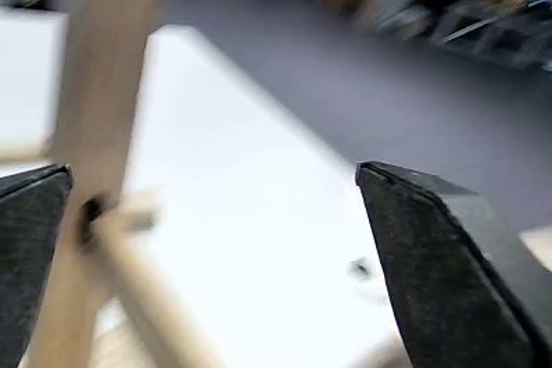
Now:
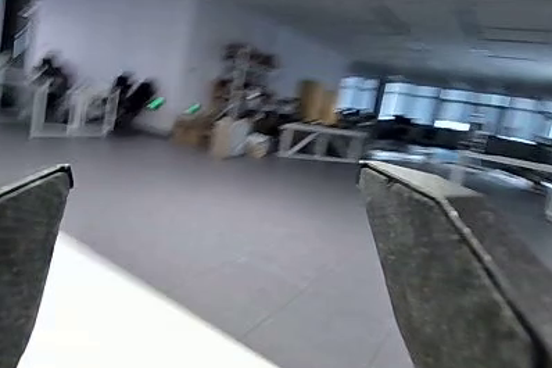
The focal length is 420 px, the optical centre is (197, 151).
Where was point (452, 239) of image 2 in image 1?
on the gripper
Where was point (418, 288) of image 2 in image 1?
on the gripper
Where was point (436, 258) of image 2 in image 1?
on the gripper
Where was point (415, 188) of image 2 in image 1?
on the gripper
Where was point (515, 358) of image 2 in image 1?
on the gripper
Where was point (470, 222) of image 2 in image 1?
on the gripper
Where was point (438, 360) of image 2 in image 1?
on the gripper
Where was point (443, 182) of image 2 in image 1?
on the gripper
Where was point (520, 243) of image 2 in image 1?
on the gripper
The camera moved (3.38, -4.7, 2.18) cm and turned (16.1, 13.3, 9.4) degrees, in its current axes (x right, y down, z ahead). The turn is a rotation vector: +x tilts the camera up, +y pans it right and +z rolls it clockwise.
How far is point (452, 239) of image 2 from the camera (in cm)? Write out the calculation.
Same point in image 1: it moves with the camera, so can't triangulate
Depth ≈ 6.5 cm
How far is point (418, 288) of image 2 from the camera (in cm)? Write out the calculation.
Same point in image 1: it moves with the camera, so can't triangulate
Depth ≈ 7.4 cm
